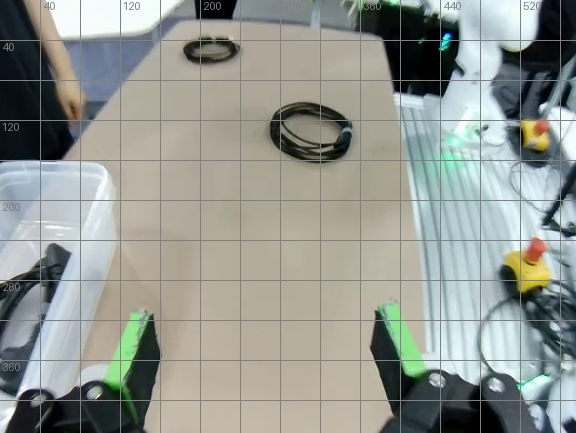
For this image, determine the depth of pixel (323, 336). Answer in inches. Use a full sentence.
From where the picture was taken, pixel (323, 336) is about 17.0 inches away.

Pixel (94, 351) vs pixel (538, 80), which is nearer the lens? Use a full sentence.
Comparing pixel (94, 351) and pixel (538, 80), the smaller distance from the camera belongs to pixel (94, 351).

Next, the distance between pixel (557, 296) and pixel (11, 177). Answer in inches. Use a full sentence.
In the real scene, pixel (557, 296) and pixel (11, 177) are separated by 37.4 inches, point to point.

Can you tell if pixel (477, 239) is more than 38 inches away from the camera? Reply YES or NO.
NO

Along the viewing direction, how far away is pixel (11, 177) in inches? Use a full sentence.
From the lens, pixel (11, 177) is about 16.9 inches away.

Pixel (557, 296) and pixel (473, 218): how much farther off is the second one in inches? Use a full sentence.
Behind pixel (557, 296), at a greater camera distance, sits pixel (473, 218), by 6.1 inches.

